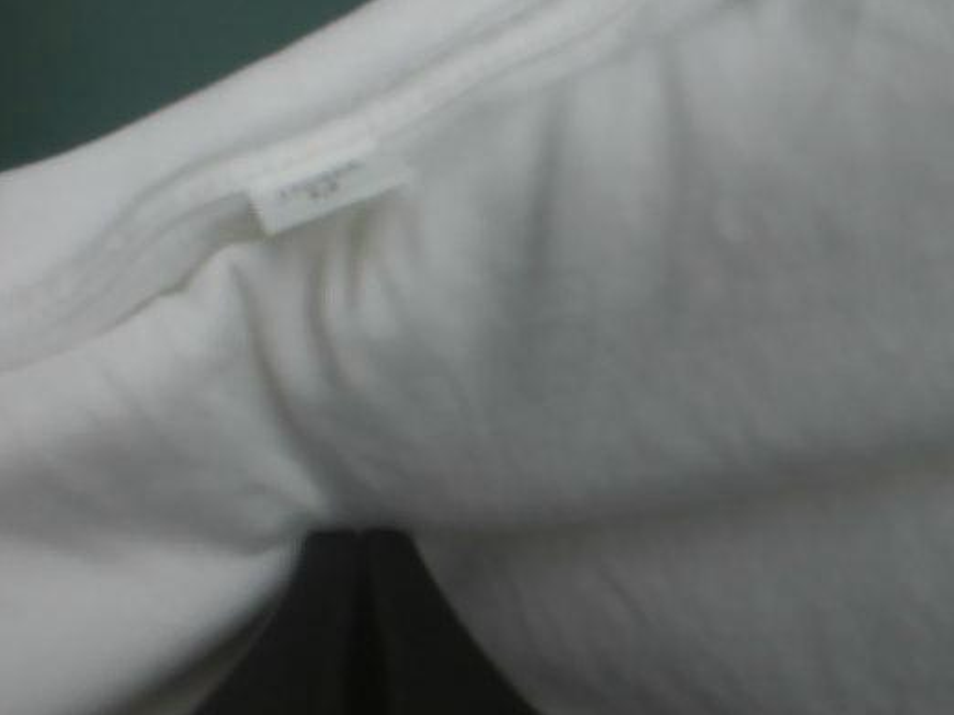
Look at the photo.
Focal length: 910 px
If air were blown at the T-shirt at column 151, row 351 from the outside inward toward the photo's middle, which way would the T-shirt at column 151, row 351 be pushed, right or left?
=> right
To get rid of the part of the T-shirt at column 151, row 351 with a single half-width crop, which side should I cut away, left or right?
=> left
